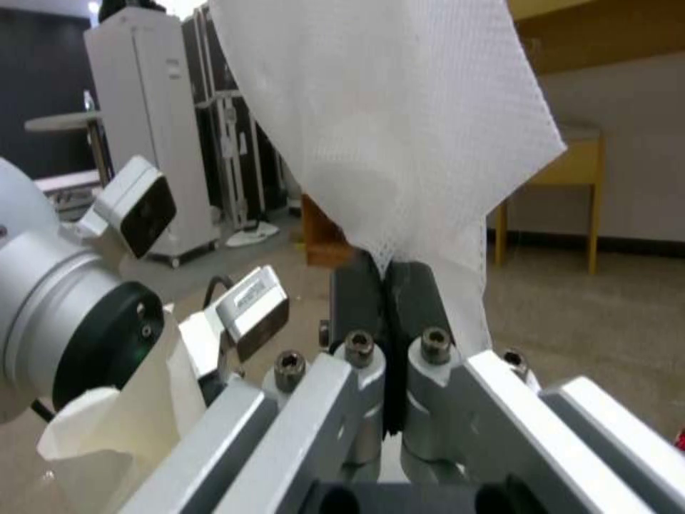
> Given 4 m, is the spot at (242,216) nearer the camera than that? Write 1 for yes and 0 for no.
1
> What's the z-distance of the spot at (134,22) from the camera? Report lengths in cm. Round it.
~170 cm.
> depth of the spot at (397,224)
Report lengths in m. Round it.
~0.12 m.
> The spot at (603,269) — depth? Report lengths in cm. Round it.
~132 cm.
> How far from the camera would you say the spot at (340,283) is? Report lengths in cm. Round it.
~12 cm.
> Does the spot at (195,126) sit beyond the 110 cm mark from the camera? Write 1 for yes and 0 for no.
1
